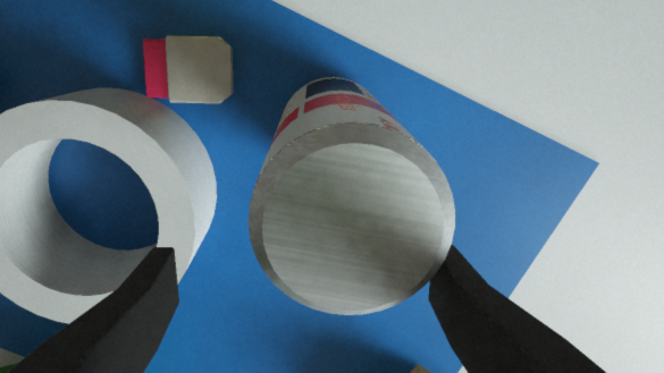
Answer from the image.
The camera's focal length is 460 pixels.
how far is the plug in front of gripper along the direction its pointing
About 10.5 centimeters along the axis.
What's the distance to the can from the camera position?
11.3 centimeters from the camera.
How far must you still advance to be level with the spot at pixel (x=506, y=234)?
11.0 centimeters ahead.
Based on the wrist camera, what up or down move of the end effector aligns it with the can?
The can is 3.1 centimeters up.
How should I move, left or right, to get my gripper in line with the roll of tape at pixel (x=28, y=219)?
Left, I think.
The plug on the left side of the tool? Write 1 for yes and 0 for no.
1
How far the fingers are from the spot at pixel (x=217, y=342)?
I'd put it at 16.6 centimeters.
